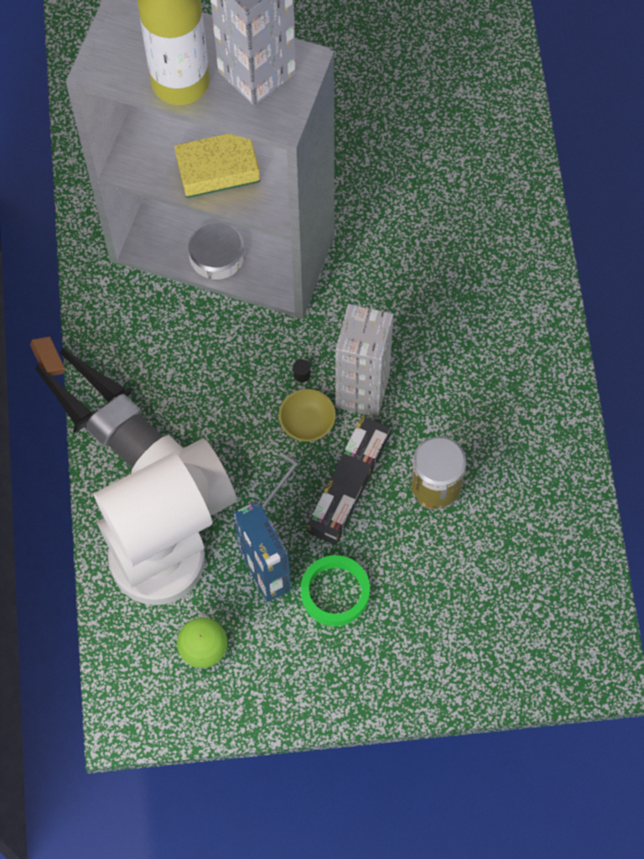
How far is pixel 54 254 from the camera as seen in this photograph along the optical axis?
3.63 meters

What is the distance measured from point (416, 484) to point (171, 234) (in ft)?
1.86

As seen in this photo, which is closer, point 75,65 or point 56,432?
point 75,65

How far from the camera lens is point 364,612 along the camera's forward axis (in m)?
2.66

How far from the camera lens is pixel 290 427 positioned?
2.76 meters

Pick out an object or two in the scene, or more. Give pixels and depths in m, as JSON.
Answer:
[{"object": "sponge", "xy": [216, 164], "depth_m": 2.599}, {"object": "block", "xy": [47, 356], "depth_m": 2.716}]

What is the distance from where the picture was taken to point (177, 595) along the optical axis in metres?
2.65

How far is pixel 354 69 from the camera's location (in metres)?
3.00

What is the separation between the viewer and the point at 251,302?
2841 millimetres

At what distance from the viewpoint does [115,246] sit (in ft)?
9.27

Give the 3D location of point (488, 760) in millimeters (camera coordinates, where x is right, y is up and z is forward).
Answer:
(291, -577, 3251)

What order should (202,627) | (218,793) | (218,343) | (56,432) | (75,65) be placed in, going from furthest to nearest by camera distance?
(56,432), (218,793), (218,343), (202,627), (75,65)

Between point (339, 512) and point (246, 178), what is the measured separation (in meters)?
0.49

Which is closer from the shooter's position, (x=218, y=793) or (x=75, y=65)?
(x=75, y=65)

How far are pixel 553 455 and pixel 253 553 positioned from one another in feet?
1.64

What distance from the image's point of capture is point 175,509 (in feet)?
7.54

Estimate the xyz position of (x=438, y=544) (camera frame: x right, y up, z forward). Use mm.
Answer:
(169, -166, 2697)

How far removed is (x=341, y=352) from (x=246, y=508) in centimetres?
25.6
